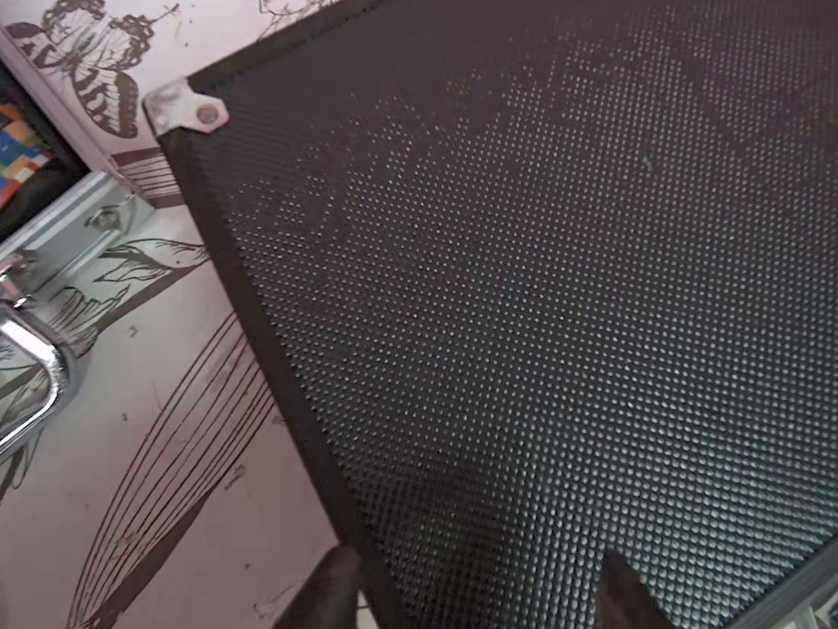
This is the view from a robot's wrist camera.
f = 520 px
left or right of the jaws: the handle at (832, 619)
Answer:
My answer: right.
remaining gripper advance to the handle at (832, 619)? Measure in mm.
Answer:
45 millimetres or so.
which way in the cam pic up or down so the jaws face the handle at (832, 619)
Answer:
The answer is down.
